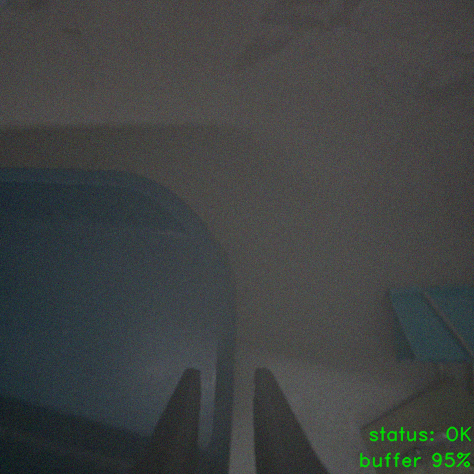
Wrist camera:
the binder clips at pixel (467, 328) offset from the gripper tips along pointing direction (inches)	1
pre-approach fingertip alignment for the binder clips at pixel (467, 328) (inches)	4 to the right and 0 up
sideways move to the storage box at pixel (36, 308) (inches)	5 to the left
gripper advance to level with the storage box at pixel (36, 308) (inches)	3
